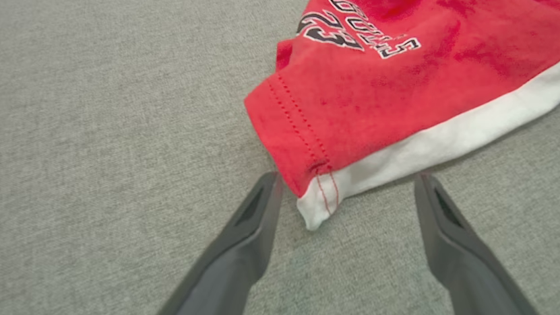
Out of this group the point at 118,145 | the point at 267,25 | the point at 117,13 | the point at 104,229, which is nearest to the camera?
the point at 104,229

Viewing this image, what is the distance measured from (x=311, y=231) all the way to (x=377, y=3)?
0.143 meters

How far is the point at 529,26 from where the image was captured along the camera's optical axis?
0.155 meters

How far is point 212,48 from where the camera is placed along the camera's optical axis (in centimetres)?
21.1

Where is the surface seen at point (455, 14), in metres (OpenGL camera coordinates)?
(0.099, 0.082, -0.174)

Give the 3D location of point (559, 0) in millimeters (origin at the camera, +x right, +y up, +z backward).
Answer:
(152, 87, -157)

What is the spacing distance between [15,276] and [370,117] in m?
0.151

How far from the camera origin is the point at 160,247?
0.137 meters

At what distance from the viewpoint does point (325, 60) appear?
13.4 centimetres

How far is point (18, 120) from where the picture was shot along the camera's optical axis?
7.30 inches

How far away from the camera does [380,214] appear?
13.7 cm

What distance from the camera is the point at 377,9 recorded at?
193 millimetres

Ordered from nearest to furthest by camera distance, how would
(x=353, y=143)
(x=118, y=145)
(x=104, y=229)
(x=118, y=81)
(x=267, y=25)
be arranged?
1. (x=353, y=143)
2. (x=104, y=229)
3. (x=118, y=145)
4. (x=118, y=81)
5. (x=267, y=25)

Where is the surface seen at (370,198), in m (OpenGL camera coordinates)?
(0.040, -0.018, -0.142)

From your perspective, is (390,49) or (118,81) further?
(118,81)

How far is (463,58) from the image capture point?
0.537ft

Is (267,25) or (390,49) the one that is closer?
(390,49)

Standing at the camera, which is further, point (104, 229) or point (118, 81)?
point (118, 81)

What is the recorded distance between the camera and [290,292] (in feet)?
0.407

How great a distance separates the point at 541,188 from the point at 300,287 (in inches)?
4.86

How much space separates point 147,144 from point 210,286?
0.111 metres

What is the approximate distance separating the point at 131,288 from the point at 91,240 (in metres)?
0.028

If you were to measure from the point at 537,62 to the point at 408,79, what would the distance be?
7.9 cm
